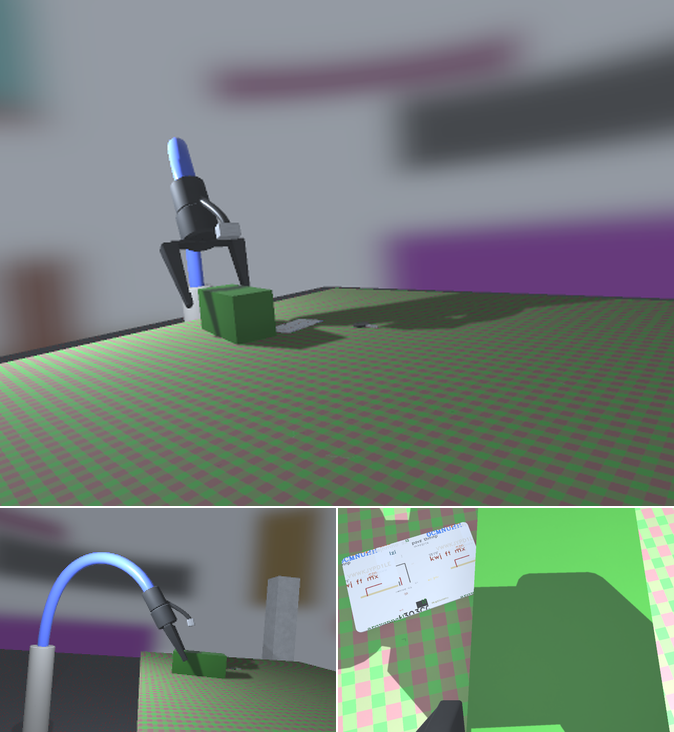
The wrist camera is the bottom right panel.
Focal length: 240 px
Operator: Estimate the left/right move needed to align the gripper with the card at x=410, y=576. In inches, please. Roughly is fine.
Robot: Left 4 inches
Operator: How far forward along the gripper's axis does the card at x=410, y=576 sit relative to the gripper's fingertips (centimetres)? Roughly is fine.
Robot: ~8 centimetres
